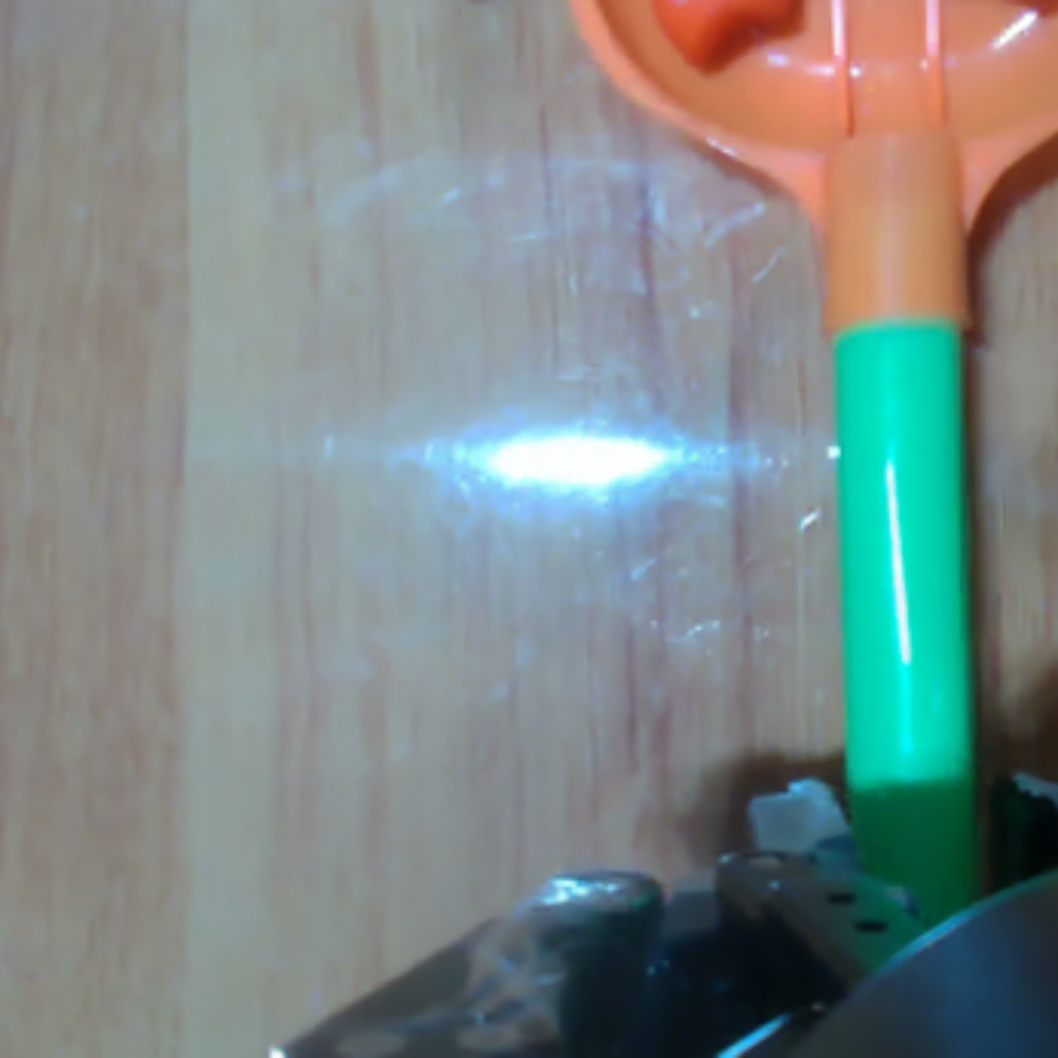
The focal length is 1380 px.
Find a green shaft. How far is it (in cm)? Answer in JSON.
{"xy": [897, 359], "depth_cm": 18.8}
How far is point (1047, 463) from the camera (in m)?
0.24
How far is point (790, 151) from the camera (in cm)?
20.7
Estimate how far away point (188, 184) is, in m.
0.25
